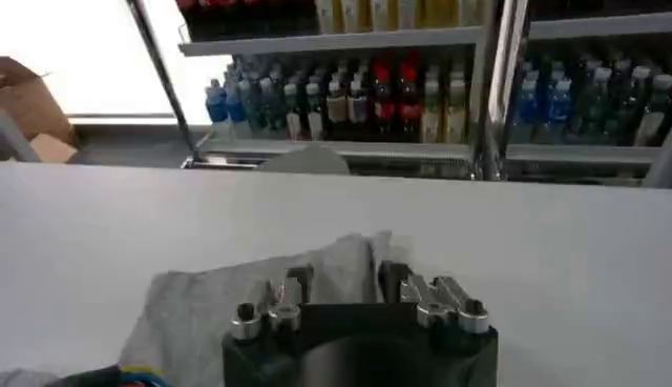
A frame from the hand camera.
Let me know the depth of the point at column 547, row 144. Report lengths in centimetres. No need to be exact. 98 cm.
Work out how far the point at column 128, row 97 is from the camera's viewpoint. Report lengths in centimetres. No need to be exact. 211 cm.
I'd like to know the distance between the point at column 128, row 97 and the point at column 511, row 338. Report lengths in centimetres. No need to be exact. 248 cm.
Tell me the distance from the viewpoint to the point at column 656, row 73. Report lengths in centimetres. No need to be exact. 85 cm.
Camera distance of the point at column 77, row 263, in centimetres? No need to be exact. 26 cm.
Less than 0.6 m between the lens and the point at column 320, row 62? No.
